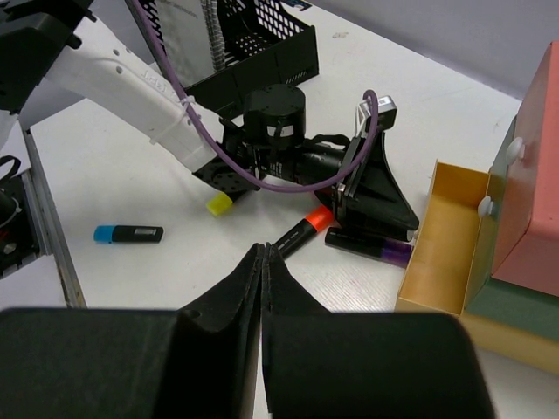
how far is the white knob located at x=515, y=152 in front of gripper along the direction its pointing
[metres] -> About 0.112 m, forward only.
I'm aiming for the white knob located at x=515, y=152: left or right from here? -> Right, judging by the image.
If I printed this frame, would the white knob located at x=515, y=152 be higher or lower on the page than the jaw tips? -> In the frame, the white knob located at x=515, y=152 appears higher than the jaw tips.
